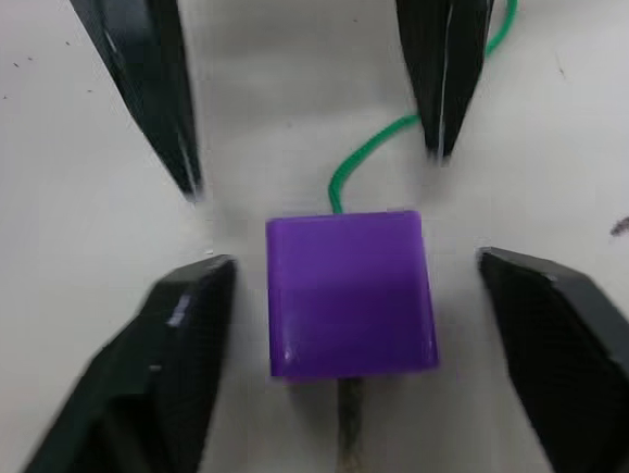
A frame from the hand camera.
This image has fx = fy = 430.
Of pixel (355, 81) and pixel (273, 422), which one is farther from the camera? pixel (355, 81)
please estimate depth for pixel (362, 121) 11.7 cm
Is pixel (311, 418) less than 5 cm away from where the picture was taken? nope
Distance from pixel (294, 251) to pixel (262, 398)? 3.4 cm
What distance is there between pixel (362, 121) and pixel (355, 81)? 1.3 cm
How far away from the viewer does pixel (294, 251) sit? 8.3 cm
